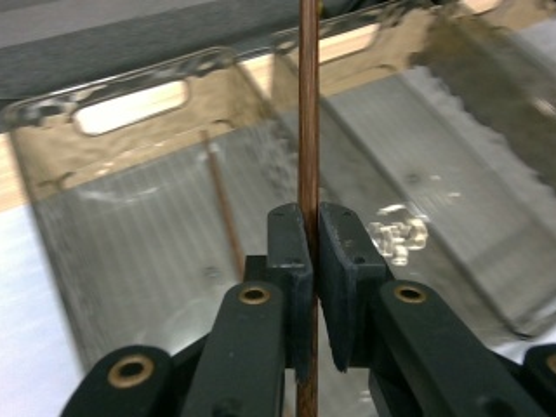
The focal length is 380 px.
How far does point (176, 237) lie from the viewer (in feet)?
0.905

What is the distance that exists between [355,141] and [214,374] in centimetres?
21.3

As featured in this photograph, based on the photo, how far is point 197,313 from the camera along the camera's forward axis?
0.820 feet

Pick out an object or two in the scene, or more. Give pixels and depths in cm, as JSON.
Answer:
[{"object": "thin brown wooden chopstick", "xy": [308, 105], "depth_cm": 9.3}]

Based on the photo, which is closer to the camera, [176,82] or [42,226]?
[42,226]

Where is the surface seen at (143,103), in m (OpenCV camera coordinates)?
(-0.101, -0.079, 0.281)

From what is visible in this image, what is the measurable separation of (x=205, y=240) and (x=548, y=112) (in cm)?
27.2

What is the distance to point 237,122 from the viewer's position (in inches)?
12.74

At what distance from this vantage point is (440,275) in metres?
0.221

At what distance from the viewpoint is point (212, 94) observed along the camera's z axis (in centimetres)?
30.5

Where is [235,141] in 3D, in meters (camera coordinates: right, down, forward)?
(-0.037, -0.058, 0.325)

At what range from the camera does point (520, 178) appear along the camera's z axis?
319mm

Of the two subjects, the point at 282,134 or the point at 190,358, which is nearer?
the point at 190,358

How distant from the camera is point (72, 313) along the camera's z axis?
179 millimetres

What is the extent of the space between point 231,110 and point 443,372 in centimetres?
30.1

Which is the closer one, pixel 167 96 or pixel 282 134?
pixel 282 134

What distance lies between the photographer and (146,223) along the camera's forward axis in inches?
10.99

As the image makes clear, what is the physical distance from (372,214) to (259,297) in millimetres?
203
